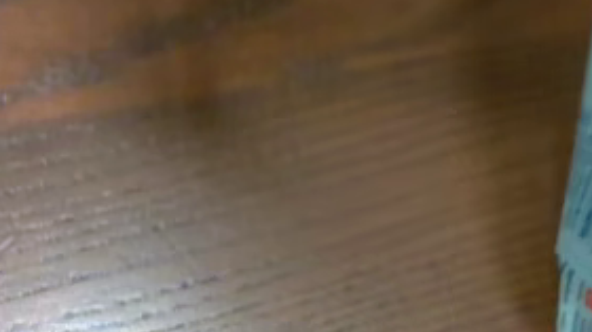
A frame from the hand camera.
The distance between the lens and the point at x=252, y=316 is 17cm.
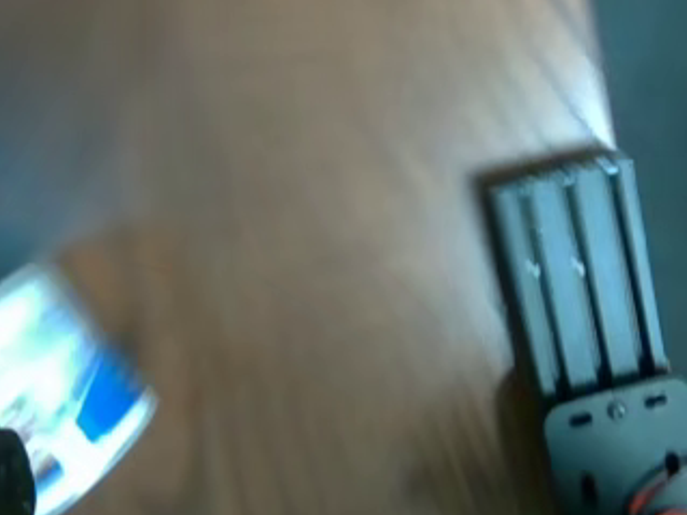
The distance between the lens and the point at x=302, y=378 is 34cm.
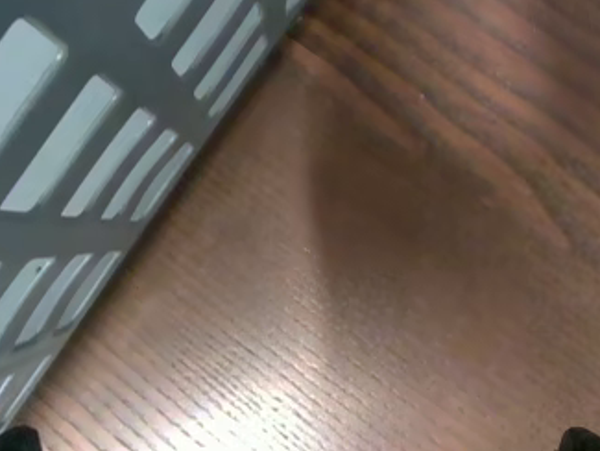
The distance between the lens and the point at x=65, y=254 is 15cm.
